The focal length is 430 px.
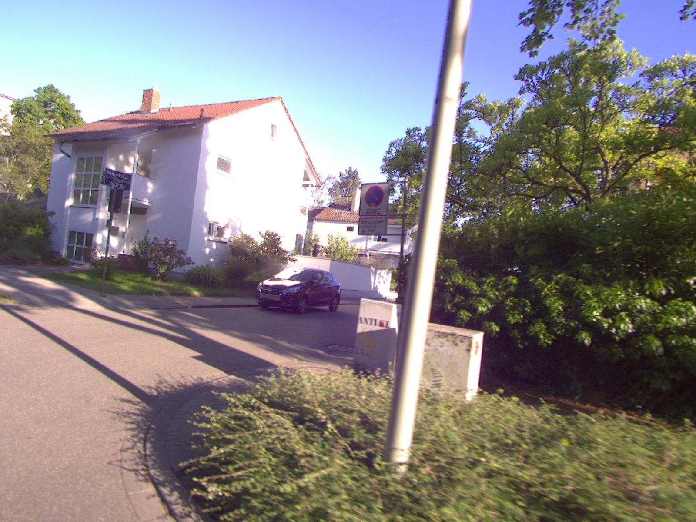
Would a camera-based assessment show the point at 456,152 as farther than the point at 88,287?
No

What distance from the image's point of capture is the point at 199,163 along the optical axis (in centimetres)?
1775

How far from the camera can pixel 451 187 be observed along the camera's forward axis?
8.05ft

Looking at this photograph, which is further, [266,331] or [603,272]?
[266,331]

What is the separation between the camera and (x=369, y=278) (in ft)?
89.1

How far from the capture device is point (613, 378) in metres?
5.90

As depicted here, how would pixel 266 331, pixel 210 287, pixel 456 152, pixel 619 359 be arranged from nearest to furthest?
1. pixel 456 152
2. pixel 619 359
3. pixel 266 331
4. pixel 210 287

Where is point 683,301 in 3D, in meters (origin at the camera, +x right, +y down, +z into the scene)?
(4.37, 0.52, 5.85)

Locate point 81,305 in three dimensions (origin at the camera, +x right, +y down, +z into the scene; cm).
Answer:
(-620, 99, 966)

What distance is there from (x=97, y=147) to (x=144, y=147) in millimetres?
1966

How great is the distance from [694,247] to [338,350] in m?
5.86

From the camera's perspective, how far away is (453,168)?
246 cm

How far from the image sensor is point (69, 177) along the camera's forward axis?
2178 centimetres

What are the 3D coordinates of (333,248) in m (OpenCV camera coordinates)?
(-1.31, -1.05, 38.43)

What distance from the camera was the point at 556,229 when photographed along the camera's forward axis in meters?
7.19

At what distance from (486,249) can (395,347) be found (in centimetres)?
327

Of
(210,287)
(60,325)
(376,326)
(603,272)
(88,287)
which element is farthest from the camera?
(210,287)

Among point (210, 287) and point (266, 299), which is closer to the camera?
point (266, 299)

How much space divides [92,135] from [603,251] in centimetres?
2109

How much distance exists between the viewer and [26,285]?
11.1m

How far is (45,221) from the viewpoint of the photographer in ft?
72.5

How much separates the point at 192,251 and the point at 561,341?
15.1 m

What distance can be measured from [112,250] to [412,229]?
1551 cm
